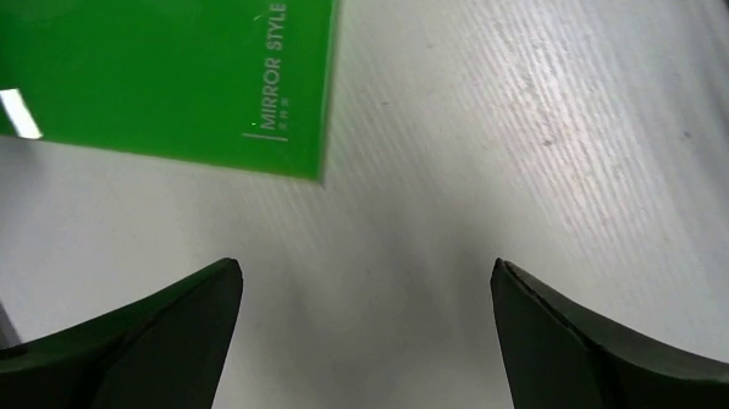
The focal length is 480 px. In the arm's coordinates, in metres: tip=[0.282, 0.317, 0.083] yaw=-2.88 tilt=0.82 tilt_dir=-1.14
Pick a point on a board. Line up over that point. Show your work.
Board: at (154, 28)
Going straight down, the gripper lands at: (398, 243)
Gap right in the picture ≈ -0.112 m
Gap up in the picture ≈ 0.095 m
Picture right, in the arm's axes = (cos(yaw), sin(yaw)) = (cos(-2.88), sin(-2.88)) = (-0.966, -0.259)
Picture up, in the arm's axes = (-sin(yaw), cos(yaw)) = (0.259, -0.966)
Move = gap right * picture right + gap up * picture up = -0.112 * (-0.966, -0.259) + 0.095 * (0.259, -0.966) = (0.133, -0.063) m
Goal = tip + move = (0.282, 0.317) + (0.133, -0.063) = (0.415, 0.254) m
Length of the move = sqrt(0.133^2 + (-0.063)^2) = 0.147 m
Lined up already (within 0.02 m)? 0.147 >= 0.02, so no
